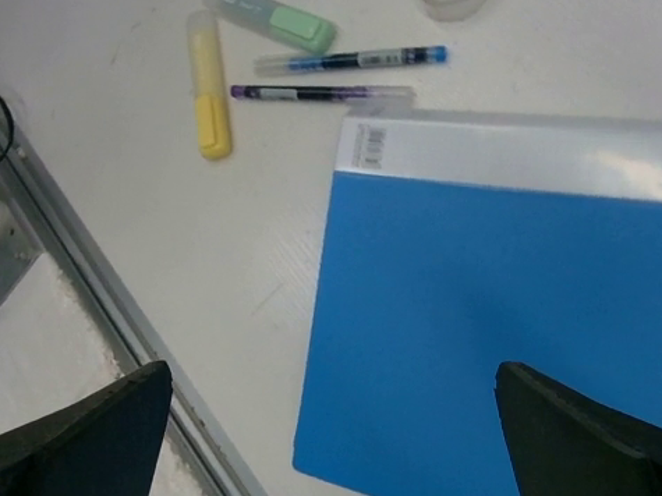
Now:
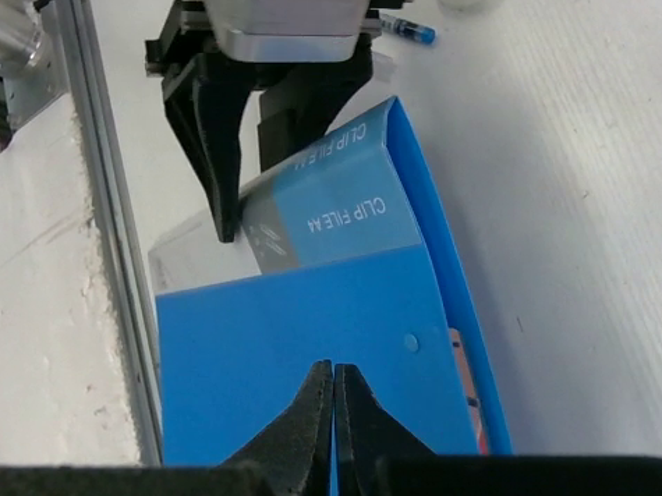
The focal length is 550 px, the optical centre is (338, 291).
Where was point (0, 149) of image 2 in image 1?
out of view
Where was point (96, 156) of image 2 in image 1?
[101, 305]
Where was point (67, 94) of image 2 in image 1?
[43, 253]
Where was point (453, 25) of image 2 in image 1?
[460, 36]
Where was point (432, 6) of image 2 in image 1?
[430, 26]
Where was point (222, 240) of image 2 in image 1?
moved
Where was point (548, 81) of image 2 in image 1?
[587, 50]
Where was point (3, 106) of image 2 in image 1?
out of view
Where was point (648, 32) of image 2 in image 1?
out of view
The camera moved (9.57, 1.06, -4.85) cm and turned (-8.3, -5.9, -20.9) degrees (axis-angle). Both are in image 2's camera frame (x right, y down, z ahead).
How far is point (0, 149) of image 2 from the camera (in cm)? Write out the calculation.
Same point in image 1: out of view, so can't triangulate
Depth ≈ 57.8 cm
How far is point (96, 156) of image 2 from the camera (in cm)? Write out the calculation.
Same point in image 1: (101, 305)
Lens distortion: small
With the camera's turn undone = (101, 305) rotated by (8.3, 5.9, 20.9) degrees = (185, 154)
Shift in x = 185 - 96 = 89 px
Pixels from centre = 185 - 338 = -153 px
Depth = (focal length × move right - pixels from centre × move ahead) / shift = (550 × 9.57 - (-153) × (-4.85)) / 89 = (5263.5 - 742.05) / 89 = 4521.45 / 89 = 50.8 cm
